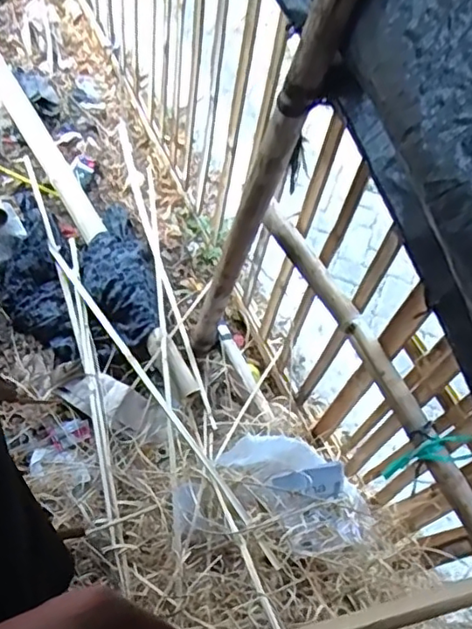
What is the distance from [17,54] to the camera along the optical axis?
2308 mm

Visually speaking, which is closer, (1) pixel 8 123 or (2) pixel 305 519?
(2) pixel 305 519

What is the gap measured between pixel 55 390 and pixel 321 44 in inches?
35.26

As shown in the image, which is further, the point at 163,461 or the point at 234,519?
the point at 163,461

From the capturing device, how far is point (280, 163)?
1.068m

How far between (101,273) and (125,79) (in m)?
1.016

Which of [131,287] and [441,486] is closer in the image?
[441,486]

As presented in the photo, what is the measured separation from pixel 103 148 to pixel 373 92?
4.537ft

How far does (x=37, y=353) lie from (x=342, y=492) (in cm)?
82.6

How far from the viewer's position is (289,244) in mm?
1194

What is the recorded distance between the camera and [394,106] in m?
0.776

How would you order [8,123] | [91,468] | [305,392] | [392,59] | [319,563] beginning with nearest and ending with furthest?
1. [392,59]
2. [319,563]
3. [91,468]
4. [305,392]
5. [8,123]

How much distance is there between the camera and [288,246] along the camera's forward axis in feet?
3.942

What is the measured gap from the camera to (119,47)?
2.341 m

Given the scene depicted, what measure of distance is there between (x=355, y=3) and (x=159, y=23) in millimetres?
1209

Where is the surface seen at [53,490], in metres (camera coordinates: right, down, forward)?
(-0.408, 0.392, 1.197)

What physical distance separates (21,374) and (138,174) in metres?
0.825

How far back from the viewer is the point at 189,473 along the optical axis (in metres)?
1.273

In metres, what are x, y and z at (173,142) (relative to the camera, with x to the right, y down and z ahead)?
(-0.226, -0.518, 2.053)

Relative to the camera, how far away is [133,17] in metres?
2.282

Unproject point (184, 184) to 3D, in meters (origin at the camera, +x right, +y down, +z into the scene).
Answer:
(-0.181, -0.373, 1.955)

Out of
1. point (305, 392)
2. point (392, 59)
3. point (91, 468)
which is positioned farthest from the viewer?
point (305, 392)

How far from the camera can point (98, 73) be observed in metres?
2.322
